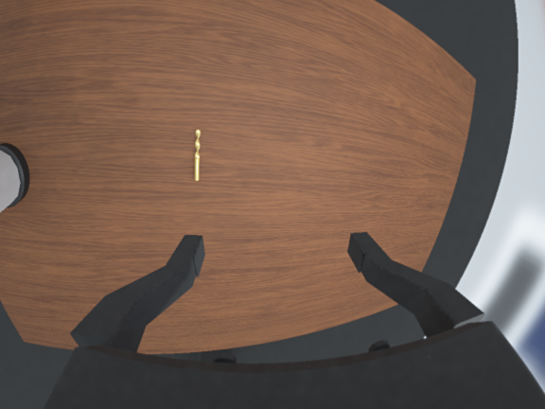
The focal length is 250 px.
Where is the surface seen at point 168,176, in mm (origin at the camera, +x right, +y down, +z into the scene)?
(-136, -36, 305)

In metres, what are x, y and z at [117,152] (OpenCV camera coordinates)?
(-0.195, -0.065, 0.267)

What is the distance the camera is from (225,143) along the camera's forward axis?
1.039ft

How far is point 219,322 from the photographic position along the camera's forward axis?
0.440 m

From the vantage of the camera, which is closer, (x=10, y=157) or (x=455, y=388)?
(x=455, y=388)

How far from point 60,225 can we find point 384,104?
559 millimetres

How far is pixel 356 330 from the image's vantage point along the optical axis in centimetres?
245.1

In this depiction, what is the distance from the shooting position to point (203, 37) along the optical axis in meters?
0.251

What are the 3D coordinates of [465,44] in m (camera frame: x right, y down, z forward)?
(1.899, -1.508, 1.533)

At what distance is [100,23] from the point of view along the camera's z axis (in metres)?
0.192

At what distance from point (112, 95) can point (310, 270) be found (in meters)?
0.440

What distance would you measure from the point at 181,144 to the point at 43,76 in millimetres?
219

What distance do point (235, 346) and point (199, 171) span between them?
0.397 m

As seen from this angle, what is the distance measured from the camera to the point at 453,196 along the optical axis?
221.1 cm

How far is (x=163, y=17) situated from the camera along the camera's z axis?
0.221m

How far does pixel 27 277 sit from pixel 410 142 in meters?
0.761

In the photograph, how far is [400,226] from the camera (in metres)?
0.531

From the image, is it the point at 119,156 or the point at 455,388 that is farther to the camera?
the point at 119,156

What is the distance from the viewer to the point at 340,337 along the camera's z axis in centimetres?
237.1

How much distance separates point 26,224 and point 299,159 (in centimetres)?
43.6
